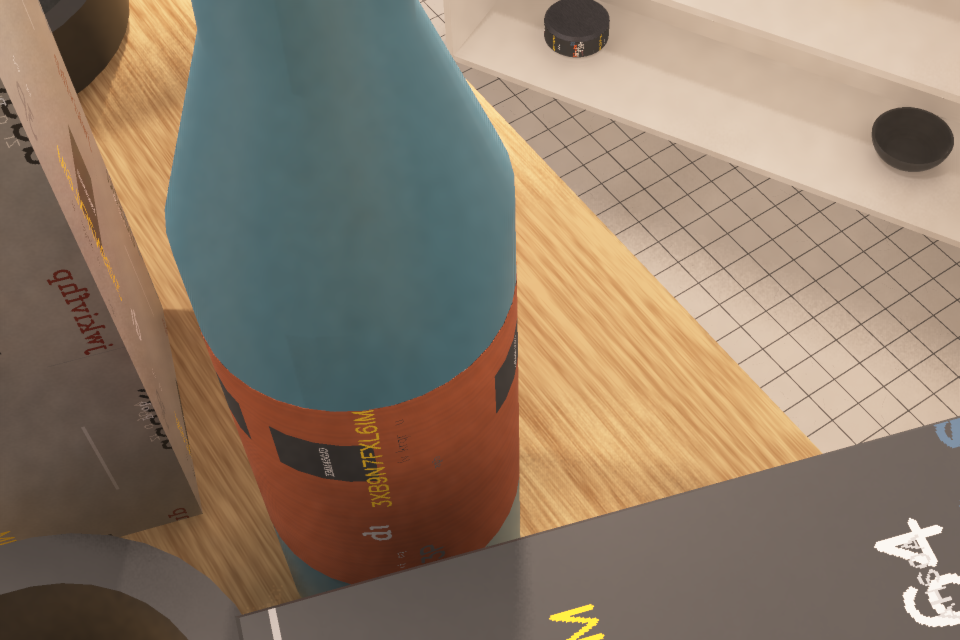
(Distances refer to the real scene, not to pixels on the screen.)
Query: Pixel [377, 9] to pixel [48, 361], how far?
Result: 0.133m
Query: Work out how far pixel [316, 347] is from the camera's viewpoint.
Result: 0.204m
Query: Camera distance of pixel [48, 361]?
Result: 0.269m
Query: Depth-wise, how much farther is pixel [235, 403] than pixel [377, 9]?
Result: 0.066m
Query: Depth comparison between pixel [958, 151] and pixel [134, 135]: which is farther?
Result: pixel [958, 151]
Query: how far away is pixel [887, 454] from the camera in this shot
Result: 0.236m
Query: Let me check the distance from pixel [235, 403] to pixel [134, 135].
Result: 0.207m
